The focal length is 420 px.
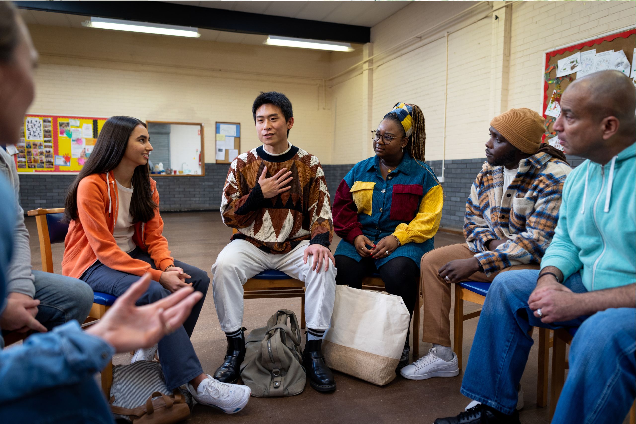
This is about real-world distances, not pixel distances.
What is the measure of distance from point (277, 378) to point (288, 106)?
1.42 metres

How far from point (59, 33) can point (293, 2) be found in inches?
199

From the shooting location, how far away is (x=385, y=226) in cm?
238

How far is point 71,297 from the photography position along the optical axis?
1498 mm

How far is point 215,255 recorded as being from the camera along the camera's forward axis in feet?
16.1

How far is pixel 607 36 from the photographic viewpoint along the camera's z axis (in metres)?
4.38

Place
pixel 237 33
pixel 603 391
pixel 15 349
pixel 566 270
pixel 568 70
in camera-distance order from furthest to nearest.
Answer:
1. pixel 237 33
2. pixel 568 70
3. pixel 566 270
4. pixel 603 391
5. pixel 15 349

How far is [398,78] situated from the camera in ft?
26.4

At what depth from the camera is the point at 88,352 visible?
68 cm

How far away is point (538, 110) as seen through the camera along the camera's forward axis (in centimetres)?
521

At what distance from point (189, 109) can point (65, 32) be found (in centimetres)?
286

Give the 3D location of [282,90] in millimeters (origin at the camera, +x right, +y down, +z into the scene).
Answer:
(-889, -3043, 10422)

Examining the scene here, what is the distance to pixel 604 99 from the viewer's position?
1352 mm

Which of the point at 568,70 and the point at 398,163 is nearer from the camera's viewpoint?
the point at 398,163

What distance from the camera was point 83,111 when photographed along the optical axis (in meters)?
8.97

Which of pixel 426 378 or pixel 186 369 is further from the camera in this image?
pixel 426 378

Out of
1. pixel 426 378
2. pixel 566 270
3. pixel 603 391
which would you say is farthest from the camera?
pixel 426 378

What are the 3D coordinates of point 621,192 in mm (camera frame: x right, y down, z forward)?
(960, -62, 1323)

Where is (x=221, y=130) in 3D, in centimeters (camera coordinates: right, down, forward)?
(-233, -197, 1006)

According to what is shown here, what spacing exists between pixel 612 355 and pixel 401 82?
7455 millimetres

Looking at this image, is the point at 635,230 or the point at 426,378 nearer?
the point at 635,230

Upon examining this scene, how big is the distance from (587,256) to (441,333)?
788 mm

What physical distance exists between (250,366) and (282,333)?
0.21 m
